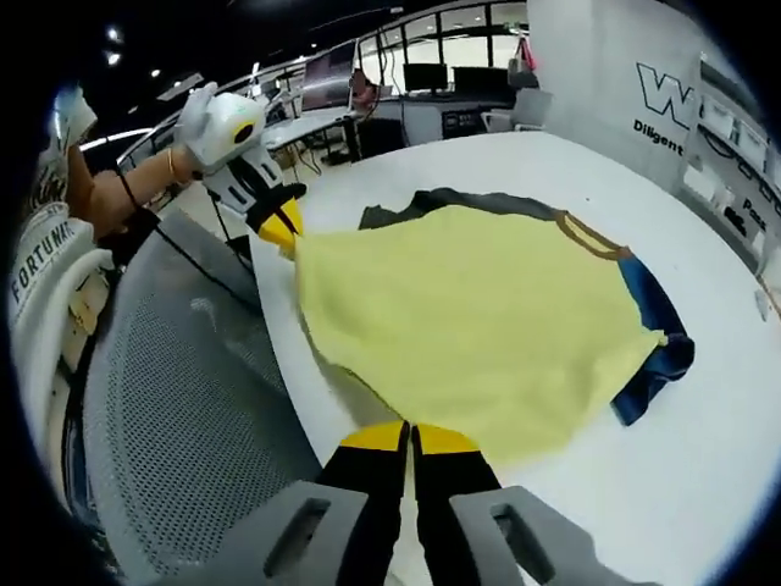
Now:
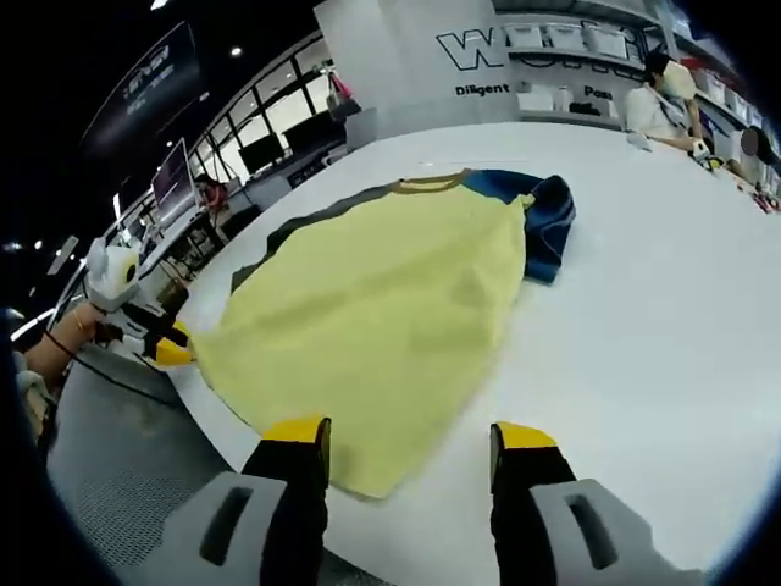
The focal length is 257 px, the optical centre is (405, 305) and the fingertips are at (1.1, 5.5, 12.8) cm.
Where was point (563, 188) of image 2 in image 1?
[691, 355]
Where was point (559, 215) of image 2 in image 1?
[674, 374]
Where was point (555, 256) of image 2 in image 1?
[646, 402]
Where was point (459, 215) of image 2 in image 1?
[600, 298]
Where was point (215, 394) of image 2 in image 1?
[299, 316]
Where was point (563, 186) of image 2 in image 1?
[692, 352]
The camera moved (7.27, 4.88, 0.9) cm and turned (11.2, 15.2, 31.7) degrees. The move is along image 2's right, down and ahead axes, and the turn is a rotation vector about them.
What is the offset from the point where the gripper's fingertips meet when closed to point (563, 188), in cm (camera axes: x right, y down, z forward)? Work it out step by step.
Same point in image 1: (691, 355)
Lens distortion: too large to triangulate
Estimated depth ≈ 17.2 cm
Right of the camera ≈ 13.3 cm
Down from the camera ≈ -9.9 cm
Offset = (right, down, depth) - fingertips = (13.3, -9.9, 17.2) - (1.1, 5.5, 12.8) = (12.2, -15.4, 4.4) cm
Would closing now pinch that exact spot? no
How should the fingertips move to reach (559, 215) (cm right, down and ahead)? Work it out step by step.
Same point in image 1: (674, 374)
Lens distortion: too large to triangulate
Estimated depth ≈ 17.7 cm
Right of the camera ≈ 12.8 cm
Down from the camera ≈ -7.5 cm
Offset = (right, down, depth) - fingertips = (12.8, -7.5, 17.7) - (1.1, 5.5, 12.8) = (11.7, -13.0, 4.9) cm
Would closing now pinch that exact spot? no
